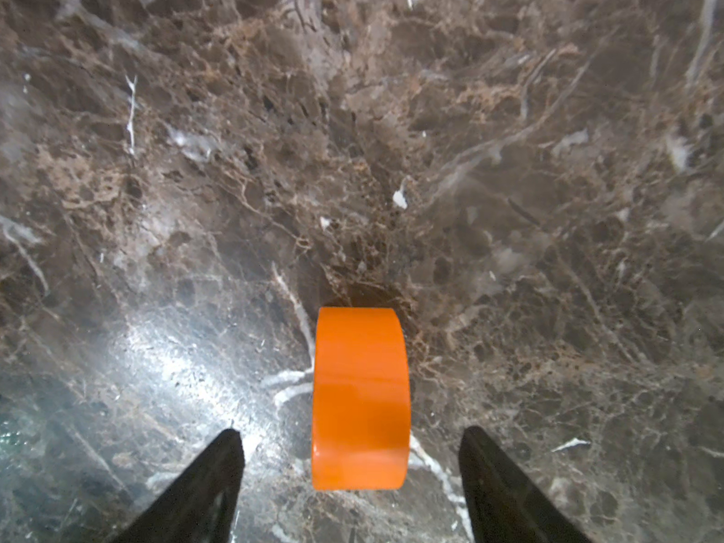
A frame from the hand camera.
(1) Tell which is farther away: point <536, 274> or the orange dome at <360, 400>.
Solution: My answer is point <536, 274>.
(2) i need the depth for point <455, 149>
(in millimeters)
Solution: The depth is 123 millimeters.
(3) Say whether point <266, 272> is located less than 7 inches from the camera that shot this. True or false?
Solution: True
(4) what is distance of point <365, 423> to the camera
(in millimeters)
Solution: Roughly 96 millimeters.
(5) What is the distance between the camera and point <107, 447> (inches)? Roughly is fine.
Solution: It's about 5 inches away.
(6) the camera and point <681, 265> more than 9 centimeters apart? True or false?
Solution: True
